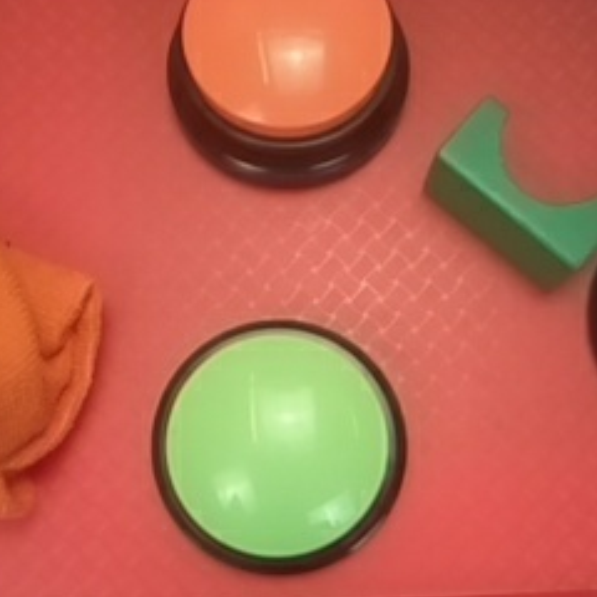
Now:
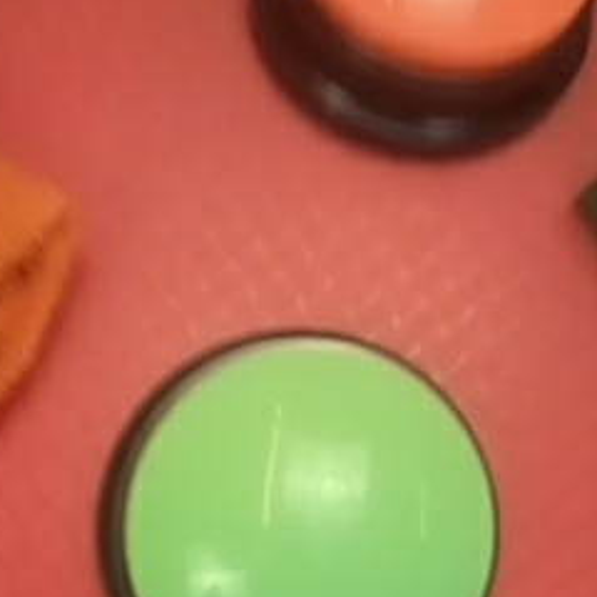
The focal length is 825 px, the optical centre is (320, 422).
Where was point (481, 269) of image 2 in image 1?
[367, 252]
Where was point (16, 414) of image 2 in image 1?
[89, 415]
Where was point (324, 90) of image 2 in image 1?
[237, 161]
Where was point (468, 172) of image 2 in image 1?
[346, 187]
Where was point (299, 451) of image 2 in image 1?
[260, 402]
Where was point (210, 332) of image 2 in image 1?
[197, 336]
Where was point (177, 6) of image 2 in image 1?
[127, 120]
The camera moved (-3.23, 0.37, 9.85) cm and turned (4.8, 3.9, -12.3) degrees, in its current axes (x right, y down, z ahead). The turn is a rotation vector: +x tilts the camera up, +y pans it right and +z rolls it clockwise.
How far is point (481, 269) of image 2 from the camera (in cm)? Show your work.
Match in image 1: (367, 252)
Lens distortion: small
Corrected for the turn = (367, 252) rotated by (-4.8, -3.9, 12.3) degrees = (338, 331)
Shift in x = 338 - 481 = -143 px
Pixels from centre = 338 - 320 = 18 px
Depth = (focal length * move right - pixels from centre * move ahead) / shift = (825 * (-3.23) - 18 * 9.85) / (-143) = (-2664.75 - 177.3) / (-143) = -2842.05 / (-143) = 19.9 cm
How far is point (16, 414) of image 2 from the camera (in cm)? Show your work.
Match in image 1: (89, 415)
Lens distortion: small
Corrected for the turn = (89, 415) rotated by (-4.8, -3.9, 12.3) degrees = (27, 428)
Shift in y = 428 - 414 = 14 px
Pixels from centre = 428 - 422 = 6 px
Depth = (focal length * move down - pixels from centre * move ahead) / shift = (825 * 0.37 - 6 * 9.85) / 14 = (305.25 - 59.1) / 14 = 246.15 / 14 = 17.6 cm
